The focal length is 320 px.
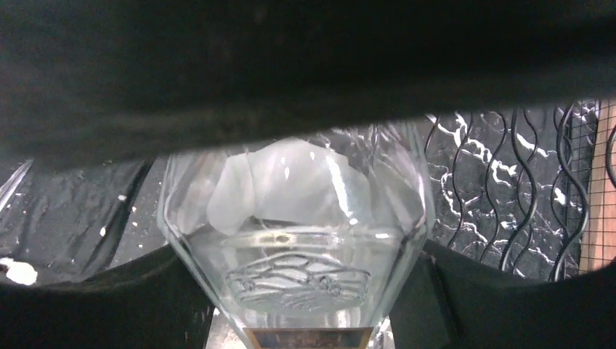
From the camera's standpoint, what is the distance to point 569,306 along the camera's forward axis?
41 mm

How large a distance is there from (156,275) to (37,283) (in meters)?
0.203

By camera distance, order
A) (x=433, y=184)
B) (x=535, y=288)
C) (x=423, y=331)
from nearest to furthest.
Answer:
(x=535, y=288) → (x=423, y=331) → (x=433, y=184)

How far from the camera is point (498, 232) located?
30.8 centimetres

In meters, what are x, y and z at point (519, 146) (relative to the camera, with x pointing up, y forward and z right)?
(0.033, 0.328, 0.222)

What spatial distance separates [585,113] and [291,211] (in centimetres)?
44.2

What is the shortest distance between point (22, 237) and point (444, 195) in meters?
0.332

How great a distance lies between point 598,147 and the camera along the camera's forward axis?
35.5cm

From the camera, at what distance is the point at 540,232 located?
12.66 inches

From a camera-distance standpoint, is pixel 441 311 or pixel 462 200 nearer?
pixel 441 311

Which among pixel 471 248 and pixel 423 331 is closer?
pixel 423 331

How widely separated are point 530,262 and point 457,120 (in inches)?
6.33

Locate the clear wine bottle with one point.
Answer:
[298,240]

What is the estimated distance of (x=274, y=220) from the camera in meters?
0.071

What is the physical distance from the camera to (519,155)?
32.6 centimetres

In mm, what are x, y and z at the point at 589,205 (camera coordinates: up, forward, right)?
(-30, 342, 309)

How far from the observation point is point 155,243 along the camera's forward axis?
0.234 m

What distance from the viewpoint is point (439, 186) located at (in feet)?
0.972
